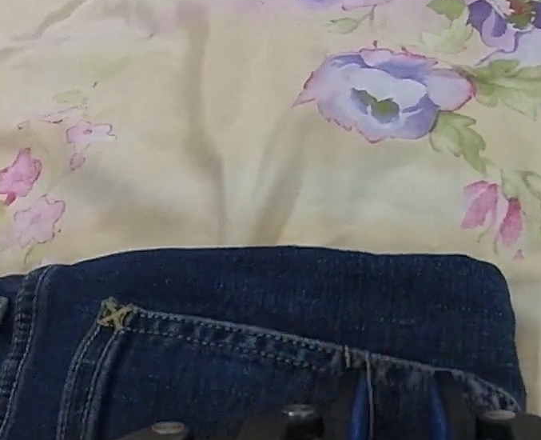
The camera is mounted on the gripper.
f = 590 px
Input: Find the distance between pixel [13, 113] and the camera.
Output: Roughly 35.2 centimeters.
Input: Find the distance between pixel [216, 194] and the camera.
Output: Roughly 25.3 centimeters.
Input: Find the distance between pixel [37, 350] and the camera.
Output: Roughly 17.7 centimeters.
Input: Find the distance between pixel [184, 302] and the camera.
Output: Roughly 17.3 centimeters.
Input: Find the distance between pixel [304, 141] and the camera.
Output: Roughly 25.6 centimeters.
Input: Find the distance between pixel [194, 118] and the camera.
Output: Roughly 29.2 centimeters.
